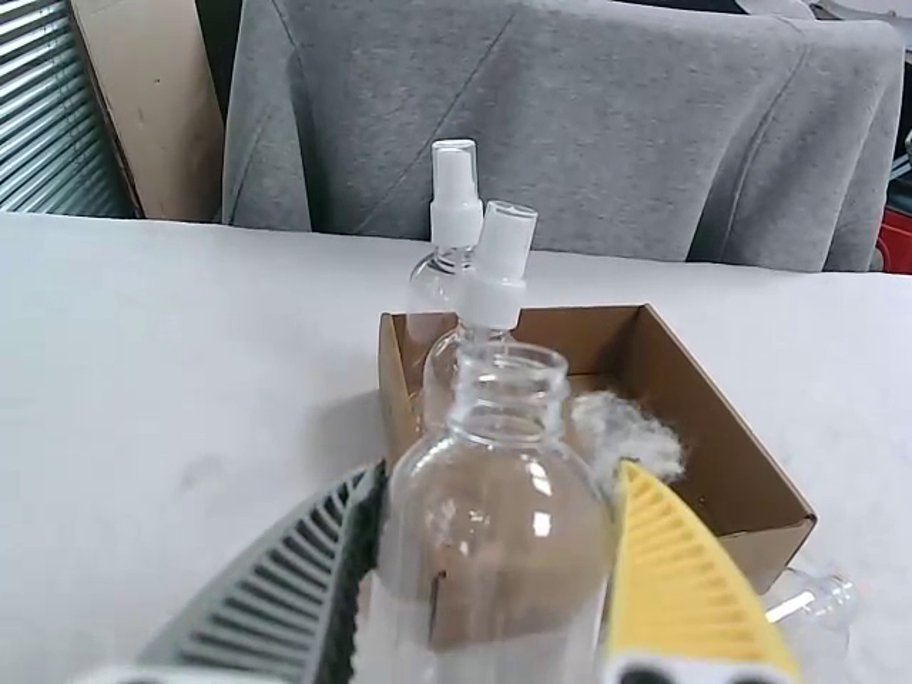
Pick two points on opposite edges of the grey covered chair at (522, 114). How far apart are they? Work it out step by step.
Physical span ≈ 51.2 cm
Opposite edges: (231, 92), (893, 143)
Span in pixels = √((893 - 231)² + (143 - 92)²) = 664 px
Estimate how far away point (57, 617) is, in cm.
24.4
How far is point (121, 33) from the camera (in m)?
1.07
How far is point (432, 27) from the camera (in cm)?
42.0
